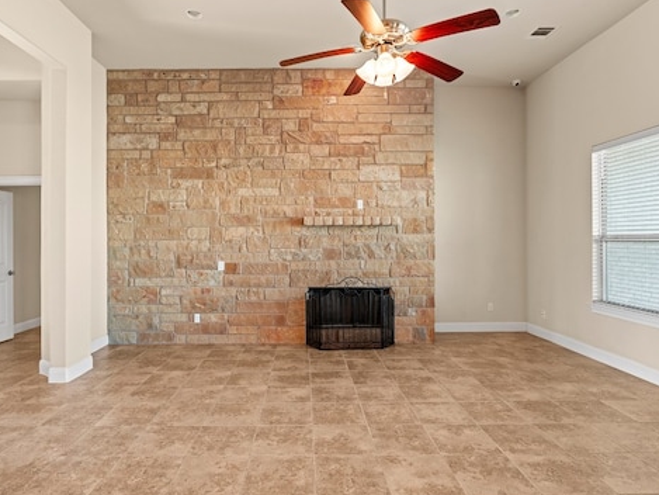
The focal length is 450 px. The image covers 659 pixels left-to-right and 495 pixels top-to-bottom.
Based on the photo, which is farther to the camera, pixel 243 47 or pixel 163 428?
pixel 243 47

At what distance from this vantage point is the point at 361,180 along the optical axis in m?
5.63

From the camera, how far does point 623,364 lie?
14.7 ft

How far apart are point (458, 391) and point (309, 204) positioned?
2.77 m

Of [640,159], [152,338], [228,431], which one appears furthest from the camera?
[152,338]

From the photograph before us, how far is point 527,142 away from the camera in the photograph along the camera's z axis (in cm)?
629

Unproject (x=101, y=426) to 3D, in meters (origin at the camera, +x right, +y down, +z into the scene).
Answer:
(-1.56, 1.22, 3.03)

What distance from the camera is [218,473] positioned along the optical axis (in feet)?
8.00

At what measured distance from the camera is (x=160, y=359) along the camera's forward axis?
4.83m

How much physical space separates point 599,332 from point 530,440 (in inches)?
98.1

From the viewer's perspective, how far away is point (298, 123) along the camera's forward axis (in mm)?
5566

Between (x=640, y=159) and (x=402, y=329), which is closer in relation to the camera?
(x=640, y=159)

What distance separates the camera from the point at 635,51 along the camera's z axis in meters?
4.25

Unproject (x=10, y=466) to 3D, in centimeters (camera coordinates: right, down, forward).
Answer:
(-181, 123, 249)

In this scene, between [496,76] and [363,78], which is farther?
[496,76]

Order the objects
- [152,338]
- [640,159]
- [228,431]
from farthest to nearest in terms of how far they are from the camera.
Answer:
[152,338] > [640,159] > [228,431]

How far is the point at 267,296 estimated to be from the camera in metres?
5.58

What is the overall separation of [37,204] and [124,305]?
98.0 inches

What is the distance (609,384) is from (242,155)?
4426mm

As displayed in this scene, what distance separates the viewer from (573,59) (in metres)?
5.19

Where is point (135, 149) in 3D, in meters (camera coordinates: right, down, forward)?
(-2.40, -1.21, 5.45)

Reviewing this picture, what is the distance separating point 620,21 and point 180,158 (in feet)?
15.8

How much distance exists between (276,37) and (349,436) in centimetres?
385
